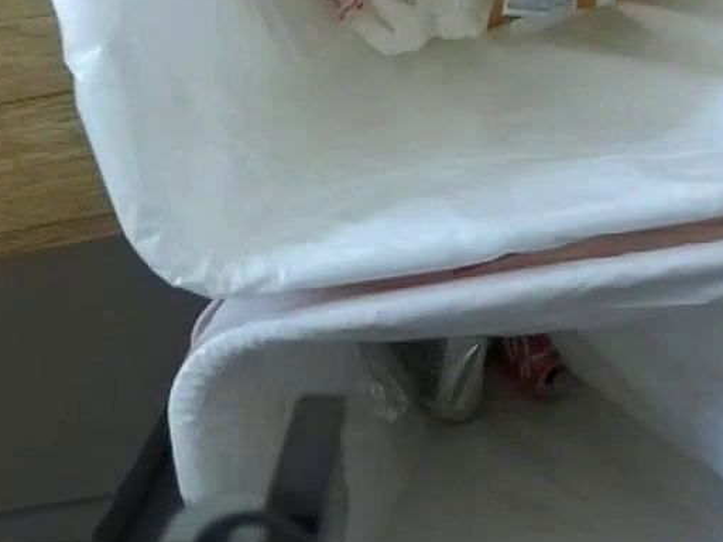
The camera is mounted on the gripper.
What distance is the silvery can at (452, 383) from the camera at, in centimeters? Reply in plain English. That's 71.3 centimetres.
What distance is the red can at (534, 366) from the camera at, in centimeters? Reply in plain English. That's 75.0 centimetres.
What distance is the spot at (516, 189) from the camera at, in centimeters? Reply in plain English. That's 48.1 centimetres.
